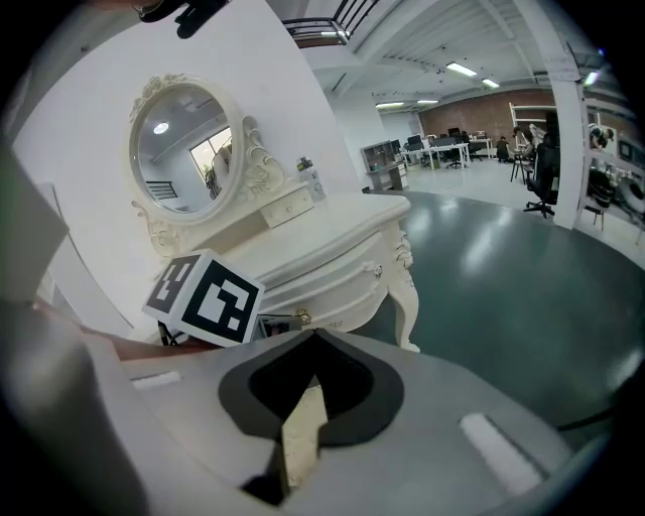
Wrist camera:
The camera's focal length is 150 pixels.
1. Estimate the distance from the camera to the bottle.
Approximately 0.537 metres
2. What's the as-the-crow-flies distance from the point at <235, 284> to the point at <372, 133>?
Approximately 4.382 metres
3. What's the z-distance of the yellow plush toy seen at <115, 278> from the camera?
Not in this picture
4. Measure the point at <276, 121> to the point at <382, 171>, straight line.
Approximately 3.556 metres
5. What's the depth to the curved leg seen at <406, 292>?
Approximately 0.374 metres
